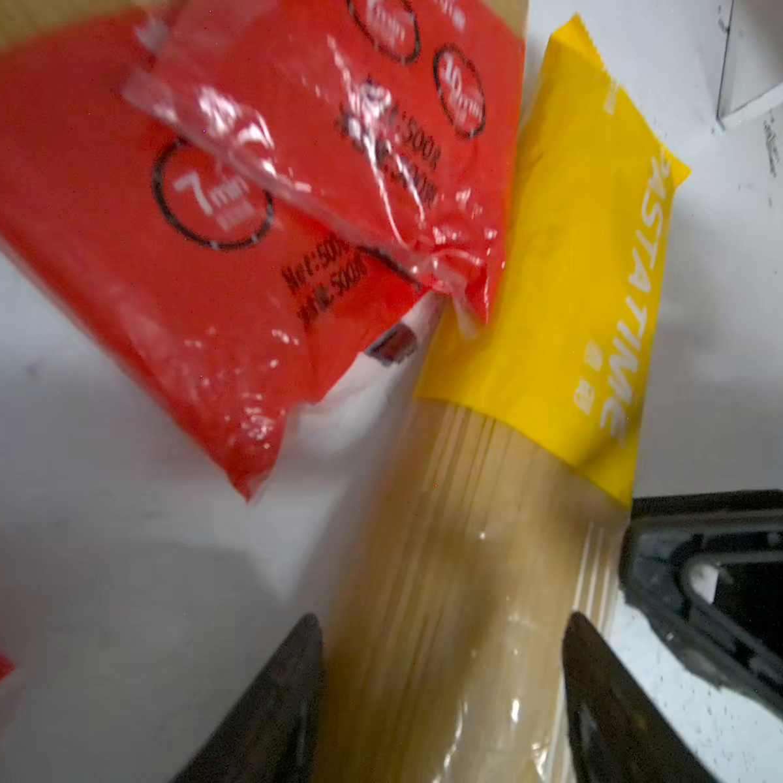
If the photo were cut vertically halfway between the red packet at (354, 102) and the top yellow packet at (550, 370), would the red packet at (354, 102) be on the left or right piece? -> Left
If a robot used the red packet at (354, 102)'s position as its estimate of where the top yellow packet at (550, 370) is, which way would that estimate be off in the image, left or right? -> Left
